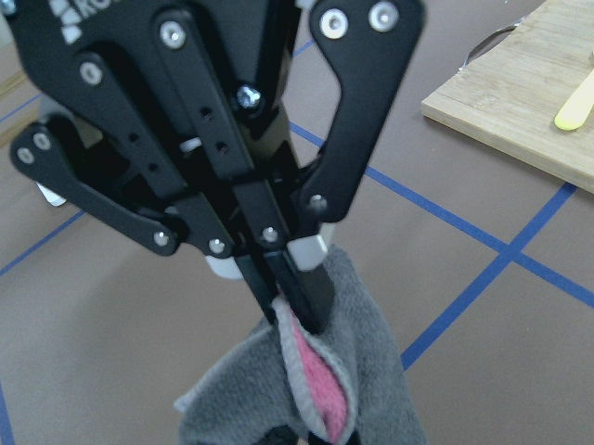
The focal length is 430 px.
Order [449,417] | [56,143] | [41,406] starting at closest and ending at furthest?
[56,143]
[449,417]
[41,406]

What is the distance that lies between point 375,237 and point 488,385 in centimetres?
14.4

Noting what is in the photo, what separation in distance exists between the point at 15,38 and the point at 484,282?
31.3 cm

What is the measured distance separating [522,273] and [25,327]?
0.465m

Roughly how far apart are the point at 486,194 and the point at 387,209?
0.084m

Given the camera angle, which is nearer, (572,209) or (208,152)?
(208,152)

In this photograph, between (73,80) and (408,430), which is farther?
(408,430)

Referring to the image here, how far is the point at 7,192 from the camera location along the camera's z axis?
24.04 inches

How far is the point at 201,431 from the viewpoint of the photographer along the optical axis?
0.143 metres

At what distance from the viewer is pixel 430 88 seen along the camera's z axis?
1.547 feet

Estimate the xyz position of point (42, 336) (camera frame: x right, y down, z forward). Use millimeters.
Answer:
(-252, 114, 422)

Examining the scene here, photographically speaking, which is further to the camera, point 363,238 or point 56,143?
point 363,238

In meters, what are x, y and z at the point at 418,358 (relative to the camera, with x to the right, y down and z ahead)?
(0.084, 0.096, 0.301)

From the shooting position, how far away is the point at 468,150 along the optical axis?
1.320 ft

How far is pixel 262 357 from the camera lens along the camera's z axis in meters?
0.149

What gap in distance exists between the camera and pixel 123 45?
103 mm

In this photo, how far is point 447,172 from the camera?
393 mm

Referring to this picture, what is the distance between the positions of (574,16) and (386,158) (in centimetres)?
25.4

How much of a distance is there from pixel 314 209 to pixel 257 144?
2.4 cm

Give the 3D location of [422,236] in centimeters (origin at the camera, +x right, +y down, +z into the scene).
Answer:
(10.4, 1.3, 36.0)

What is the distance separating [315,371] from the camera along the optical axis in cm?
14.5

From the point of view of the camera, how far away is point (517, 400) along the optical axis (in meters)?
0.267

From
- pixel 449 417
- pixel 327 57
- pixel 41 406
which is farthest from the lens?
pixel 41 406
